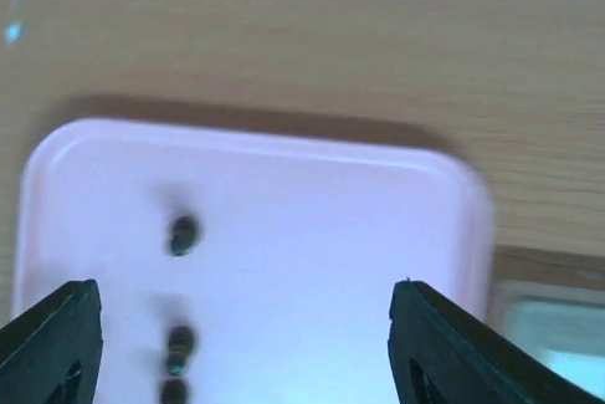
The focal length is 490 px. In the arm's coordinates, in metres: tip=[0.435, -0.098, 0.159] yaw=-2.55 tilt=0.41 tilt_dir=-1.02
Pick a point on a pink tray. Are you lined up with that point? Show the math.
Pink tray: at (316, 224)
Going straight down, the gripper lands at: (242, 201)
Error right in the image: about 0.036 m
Error up in the image: about -0.012 m
Image right, in the arm's axes = (cos(yaw), sin(yaw)) = (cos(-2.55), sin(-2.55)) = (-0.830, -0.558)
Image up, in the arm's axes = (-sin(yaw), cos(yaw)) = (0.558, -0.830)
Move = error right * image right + error up * image up = 0.036 * (-0.830, -0.558) + (-0.012) * (0.558, -0.830) = (-0.037, -0.010) m
New position = tip + move = (0.435, -0.098) + (-0.037, -0.010) = (0.398, -0.108) m
Length of the move = sqrt((-0.037)^2 + (-0.010)^2) = 0.038 m
Lined up (within 0.02 m)? 0.038 >= 0.02, so no
